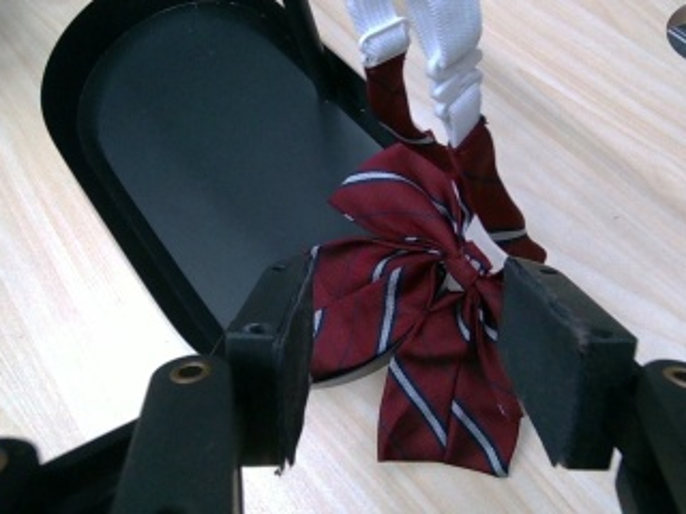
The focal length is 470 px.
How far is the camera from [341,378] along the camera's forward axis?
21.1 cm

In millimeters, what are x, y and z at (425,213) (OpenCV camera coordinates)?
(36, -19, 200)

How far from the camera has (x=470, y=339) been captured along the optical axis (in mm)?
193

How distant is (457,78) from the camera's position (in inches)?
4.09

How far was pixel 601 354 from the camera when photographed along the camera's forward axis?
68 millimetres

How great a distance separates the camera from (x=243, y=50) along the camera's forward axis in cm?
31.1

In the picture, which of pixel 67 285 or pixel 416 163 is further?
pixel 67 285

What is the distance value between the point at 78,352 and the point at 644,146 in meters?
0.33

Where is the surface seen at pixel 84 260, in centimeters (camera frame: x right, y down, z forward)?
(-15.4, 0.2, 28.4)

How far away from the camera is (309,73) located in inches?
10.71

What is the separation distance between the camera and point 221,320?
10.02 inches

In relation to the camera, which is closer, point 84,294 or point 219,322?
point 219,322

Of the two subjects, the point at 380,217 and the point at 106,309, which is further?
the point at 106,309

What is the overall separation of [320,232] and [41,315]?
0.560 feet

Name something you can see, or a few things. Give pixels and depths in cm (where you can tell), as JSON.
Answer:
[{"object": "bow tie", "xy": [423, 322]}, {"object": "strap", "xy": [438, 41], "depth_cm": 9.5}]

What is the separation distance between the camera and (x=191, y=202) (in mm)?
282

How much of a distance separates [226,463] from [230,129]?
268 millimetres

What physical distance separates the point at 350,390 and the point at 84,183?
8.07 inches
